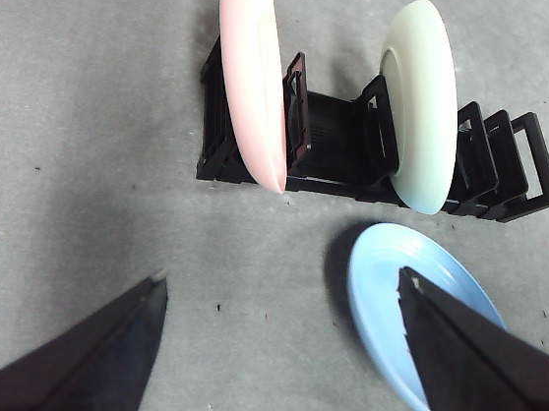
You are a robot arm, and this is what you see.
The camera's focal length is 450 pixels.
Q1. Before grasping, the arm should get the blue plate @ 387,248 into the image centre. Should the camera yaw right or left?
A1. right

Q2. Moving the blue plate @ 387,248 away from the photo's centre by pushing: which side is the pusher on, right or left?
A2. left

